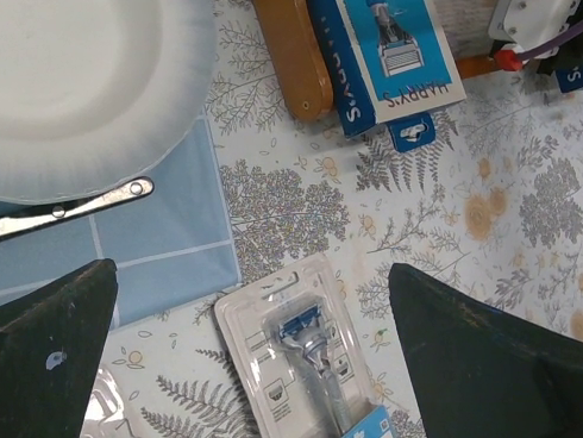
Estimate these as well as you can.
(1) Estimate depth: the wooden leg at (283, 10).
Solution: In camera coordinates, the wooden leg at (283, 10) has a depth of 325 millimetres.
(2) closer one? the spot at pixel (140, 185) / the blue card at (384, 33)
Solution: Of the spot at pixel (140, 185) and the blue card at (384, 33), the shallower in depth is the spot at pixel (140, 185).
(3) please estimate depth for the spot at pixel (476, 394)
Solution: In this image, the depth of the spot at pixel (476, 394) is roughly 95 millimetres.
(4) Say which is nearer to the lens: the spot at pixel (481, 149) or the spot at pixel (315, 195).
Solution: In this photo, of the spot at pixel (481, 149) and the spot at pixel (315, 195), the one closer to the camera is the spot at pixel (315, 195).
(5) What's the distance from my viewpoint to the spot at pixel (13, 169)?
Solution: The spot at pixel (13, 169) lies at roughly 207 millimetres from the camera.
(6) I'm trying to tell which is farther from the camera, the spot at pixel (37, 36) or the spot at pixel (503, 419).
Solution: Between the spot at pixel (37, 36) and the spot at pixel (503, 419), the more distant from the lens is the spot at pixel (37, 36).
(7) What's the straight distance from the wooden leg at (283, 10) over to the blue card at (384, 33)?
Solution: The Euclidean distance from the wooden leg at (283, 10) to the blue card at (384, 33) measures 76 millimetres.
